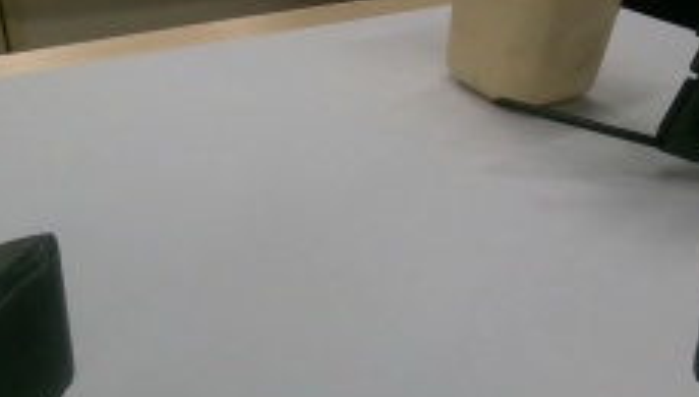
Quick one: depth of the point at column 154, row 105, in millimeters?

Maybe 398 mm.

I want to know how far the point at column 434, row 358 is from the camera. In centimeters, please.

23.9 cm or so.

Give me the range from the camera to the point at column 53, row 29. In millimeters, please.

1468 mm.

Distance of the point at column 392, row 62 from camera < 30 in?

Yes

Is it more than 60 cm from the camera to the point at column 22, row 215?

No

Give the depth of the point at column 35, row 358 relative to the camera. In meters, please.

About 0.078 m from the camera.

